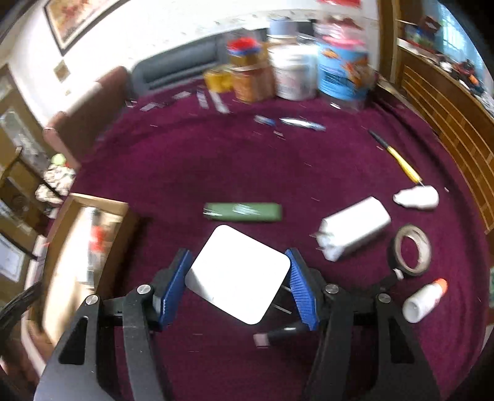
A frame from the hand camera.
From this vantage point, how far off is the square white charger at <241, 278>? The square white charger at <241, 278> sits about 10 centimeters away.
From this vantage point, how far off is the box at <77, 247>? The box at <77, 247> sits about 24 centimeters away.
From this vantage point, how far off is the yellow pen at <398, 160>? The yellow pen at <398, 160> sits about 20 centimeters away.
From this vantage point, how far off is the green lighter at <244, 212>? The green lighter at <244, 212> sits about 21 centimeters away.
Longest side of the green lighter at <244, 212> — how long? Around 9 centimeters long.
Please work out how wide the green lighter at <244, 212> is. Best guess: 2 centimeters.
